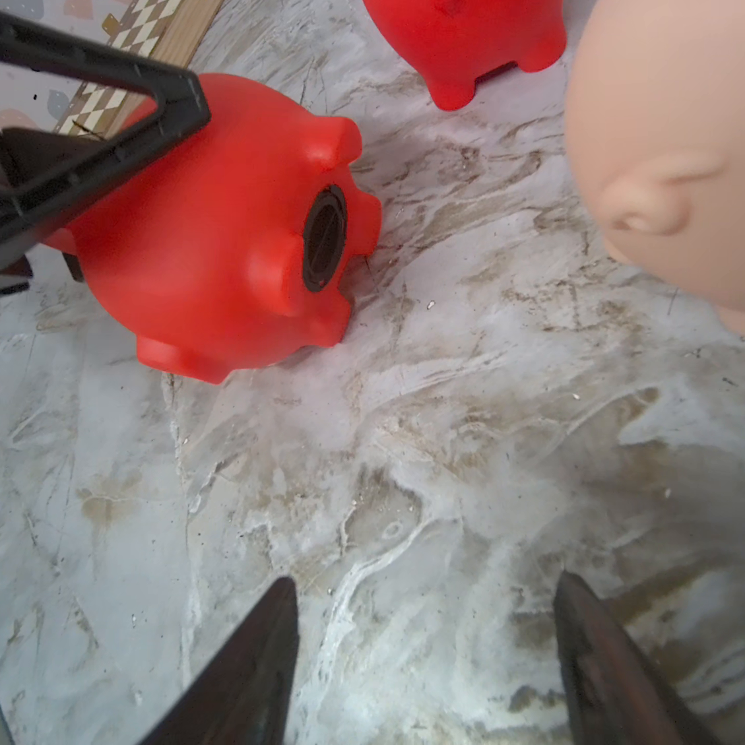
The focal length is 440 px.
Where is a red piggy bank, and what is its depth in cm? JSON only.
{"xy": [464, 12], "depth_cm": 18.8}
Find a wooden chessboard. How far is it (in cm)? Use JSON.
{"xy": [174, 6], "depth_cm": 41.9}
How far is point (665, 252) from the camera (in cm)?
11.1
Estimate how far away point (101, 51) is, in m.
0.128
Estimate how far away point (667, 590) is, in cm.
13.1
